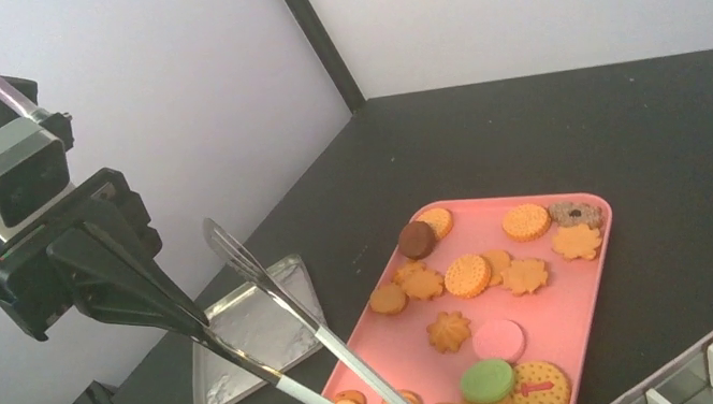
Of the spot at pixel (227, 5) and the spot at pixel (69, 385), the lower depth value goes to the spot at pixel (69, 385).
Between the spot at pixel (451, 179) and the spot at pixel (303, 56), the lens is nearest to the spot at pixel (451, 179).
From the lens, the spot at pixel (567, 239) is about 45.0 cm away.
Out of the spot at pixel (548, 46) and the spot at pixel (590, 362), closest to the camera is the spot at pixel (590, 362).
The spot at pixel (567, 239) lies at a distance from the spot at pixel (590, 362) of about 12.2 cm.
